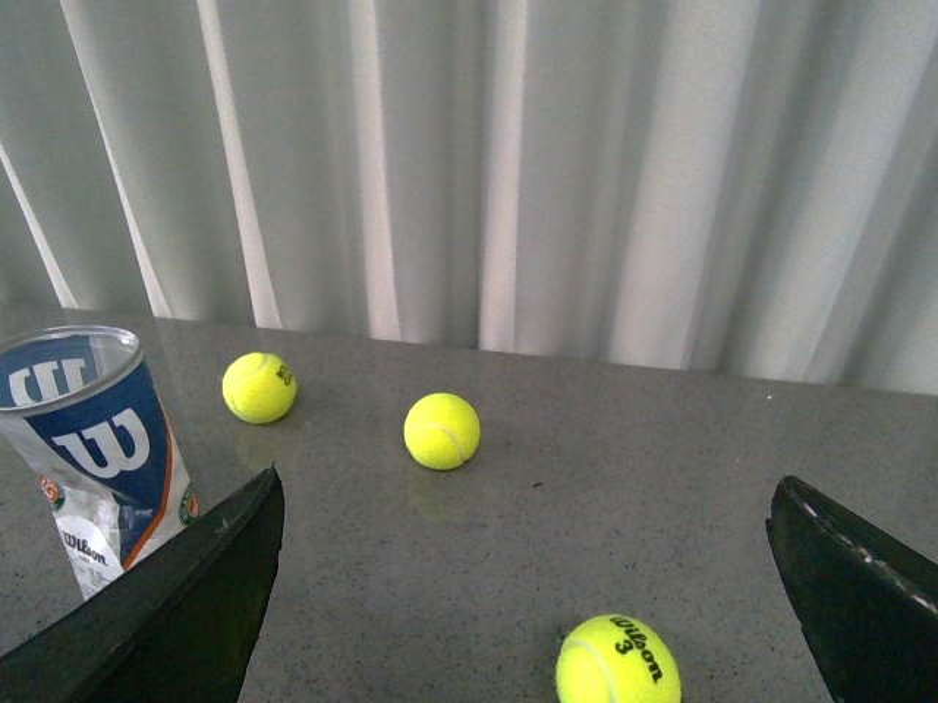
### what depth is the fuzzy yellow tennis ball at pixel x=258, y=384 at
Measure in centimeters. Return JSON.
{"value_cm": 55.5}

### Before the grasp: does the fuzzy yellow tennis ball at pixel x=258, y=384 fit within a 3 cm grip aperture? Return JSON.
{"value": false}

